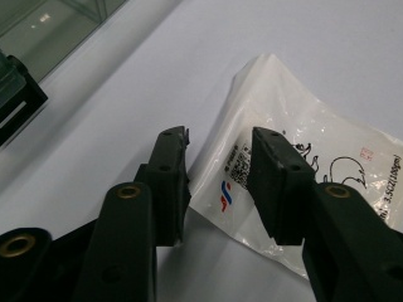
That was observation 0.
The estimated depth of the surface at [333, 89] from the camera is 13.8 cm.
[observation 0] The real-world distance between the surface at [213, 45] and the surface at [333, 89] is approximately 6.4 cm.
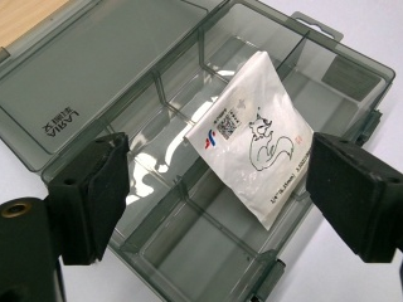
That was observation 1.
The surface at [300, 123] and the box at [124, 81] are 13.6 cm apart.
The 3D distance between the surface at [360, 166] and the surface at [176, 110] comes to 15.6 cm.
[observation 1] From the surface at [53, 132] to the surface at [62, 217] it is 14.2 cm.
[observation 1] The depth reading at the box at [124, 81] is 21.5 cm.
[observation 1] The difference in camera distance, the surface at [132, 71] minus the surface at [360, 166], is 14.2 cm.
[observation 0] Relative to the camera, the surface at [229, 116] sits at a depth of 11.4 cm.
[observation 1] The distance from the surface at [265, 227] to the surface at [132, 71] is 15.5 cm.
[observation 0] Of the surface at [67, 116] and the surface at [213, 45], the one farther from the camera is the surface at [213, 45].
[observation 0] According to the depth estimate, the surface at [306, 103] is 13.0 cm from the camera.
